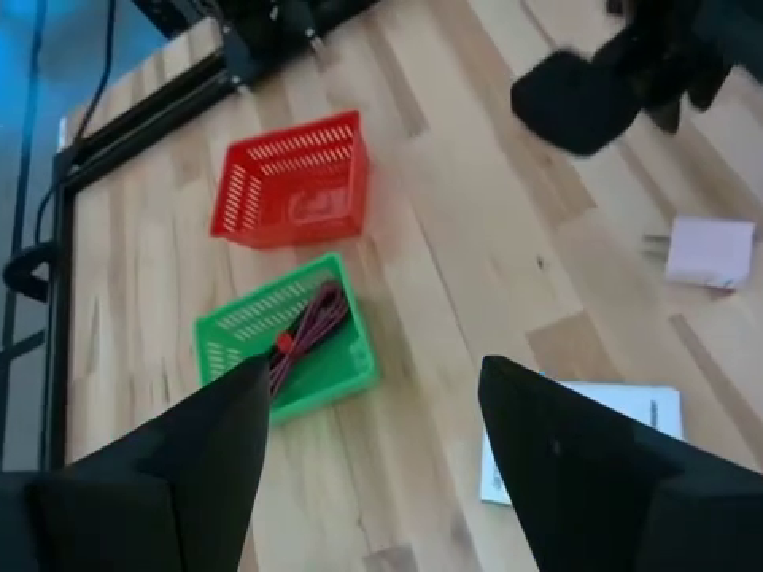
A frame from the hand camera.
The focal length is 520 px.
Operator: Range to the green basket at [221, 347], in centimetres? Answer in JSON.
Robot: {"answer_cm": 47.7}
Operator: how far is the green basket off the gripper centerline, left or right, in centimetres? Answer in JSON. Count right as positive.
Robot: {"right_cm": -11.4}
